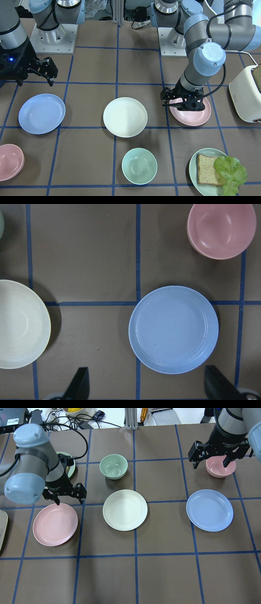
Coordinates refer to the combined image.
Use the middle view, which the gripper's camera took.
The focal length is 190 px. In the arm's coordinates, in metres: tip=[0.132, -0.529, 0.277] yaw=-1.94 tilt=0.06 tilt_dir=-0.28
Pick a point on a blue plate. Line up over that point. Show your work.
Blue plate: pixel (173, 328)
Going straight down, the gripper lands at: (137, 322)
Error right in the image ≈ 0.082 m
Error up in the image ≈ -0.016 m
Image right, in the arm's axes = (cos(yaw), sin(yaw)) = (cos(-1.94), sin(-1.94)) = (-0.361, -0.933)
Image up, in the arm's axes = (-sin(yaw), cos(yaw)) = (0.933, -0.361)
Move = error right · image right + error up · image up = 0.082 · (-0.361, -0.933) + (-0.016) · (0.933, -0.361) = (-0.045, -0.071) m
Goal = tip + move = (0.132, -0.529) + (-0.045, -0.071) = (0.087, -0.600) m
Distance to move = √((-0.045)² + (-0.071)²) = 0.084 m
Lined up to begin with (within 0.02 m)? 0.084 ≥ 0.02, so no
